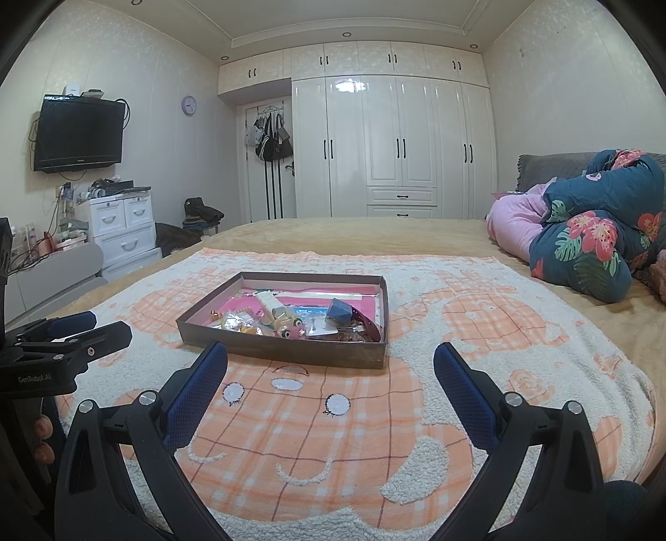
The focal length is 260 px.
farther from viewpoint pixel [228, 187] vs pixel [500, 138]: pixel [228, 187]
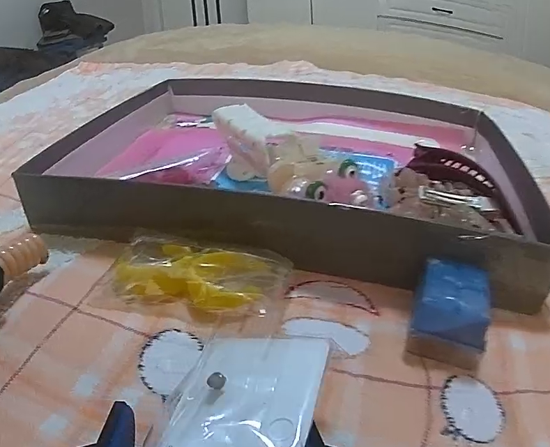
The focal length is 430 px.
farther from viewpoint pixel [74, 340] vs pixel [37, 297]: pixel [37, 297]
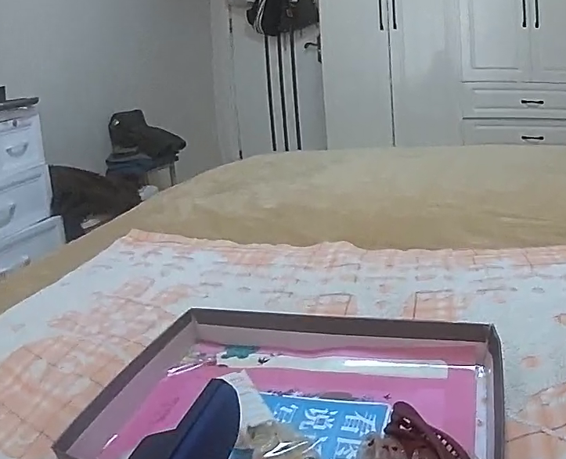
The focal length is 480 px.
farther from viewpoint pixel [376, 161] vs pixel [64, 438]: pixel [376, 161]
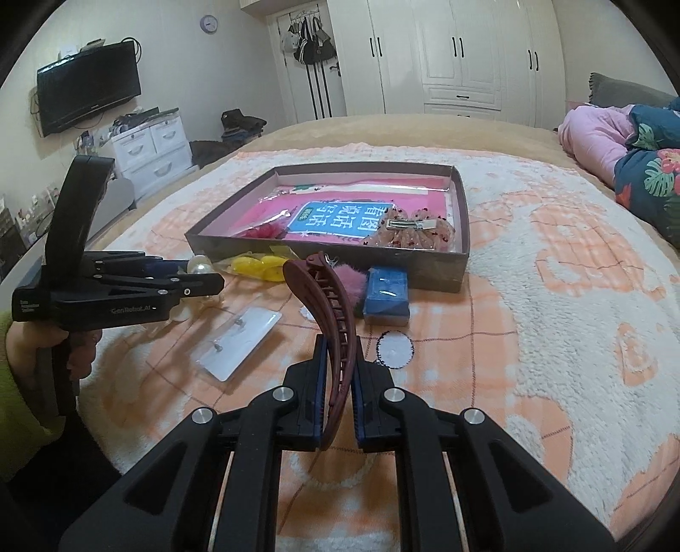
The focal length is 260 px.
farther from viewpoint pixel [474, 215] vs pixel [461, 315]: pixel [474, 215]
